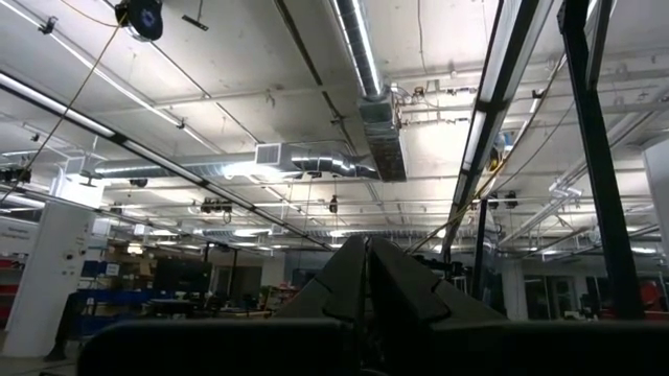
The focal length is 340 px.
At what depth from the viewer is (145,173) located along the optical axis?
364.7 centimetres

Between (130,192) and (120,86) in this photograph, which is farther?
(130,192)

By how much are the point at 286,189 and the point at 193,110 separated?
1.80 metres

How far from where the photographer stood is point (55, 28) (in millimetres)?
2187

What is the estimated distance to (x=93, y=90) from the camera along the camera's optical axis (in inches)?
108.05

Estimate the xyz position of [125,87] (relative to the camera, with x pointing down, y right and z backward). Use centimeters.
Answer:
(-83.5, -169.5, -268.5)

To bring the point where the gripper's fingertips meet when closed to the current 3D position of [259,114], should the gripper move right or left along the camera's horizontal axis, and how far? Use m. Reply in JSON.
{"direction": "left", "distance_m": 0.683}

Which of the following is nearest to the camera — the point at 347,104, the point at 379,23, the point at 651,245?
the point at 379,23

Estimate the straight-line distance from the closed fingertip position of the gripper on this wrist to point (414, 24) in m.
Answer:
2.15

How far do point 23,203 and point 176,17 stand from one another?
3.73 metres

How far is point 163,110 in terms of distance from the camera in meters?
2.93

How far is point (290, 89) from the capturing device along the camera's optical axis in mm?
2611

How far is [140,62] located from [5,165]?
286.5 centimetres

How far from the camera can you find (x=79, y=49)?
7.677 ft

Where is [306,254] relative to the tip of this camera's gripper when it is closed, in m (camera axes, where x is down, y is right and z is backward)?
(0.812, -0.416, -4.370)

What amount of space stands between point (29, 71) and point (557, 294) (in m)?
5.50

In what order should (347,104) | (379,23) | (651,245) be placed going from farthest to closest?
(651,245) → (347,104) → (379,23)

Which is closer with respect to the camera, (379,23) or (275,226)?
(379,23)

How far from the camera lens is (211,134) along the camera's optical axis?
3.25 m

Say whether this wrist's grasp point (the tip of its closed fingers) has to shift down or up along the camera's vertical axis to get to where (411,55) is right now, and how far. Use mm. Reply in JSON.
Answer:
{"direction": "up", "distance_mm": 894}

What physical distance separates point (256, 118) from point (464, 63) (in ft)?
5.70

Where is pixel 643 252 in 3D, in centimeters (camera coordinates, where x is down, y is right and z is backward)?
(69.5, 349.0, -382.0)

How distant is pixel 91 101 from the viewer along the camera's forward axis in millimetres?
2894

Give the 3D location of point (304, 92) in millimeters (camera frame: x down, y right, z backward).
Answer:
(-771, -256, -2633)

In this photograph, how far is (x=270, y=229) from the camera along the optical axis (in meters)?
4.61

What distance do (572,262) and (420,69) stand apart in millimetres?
3278

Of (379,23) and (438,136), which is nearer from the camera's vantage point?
(379,23)
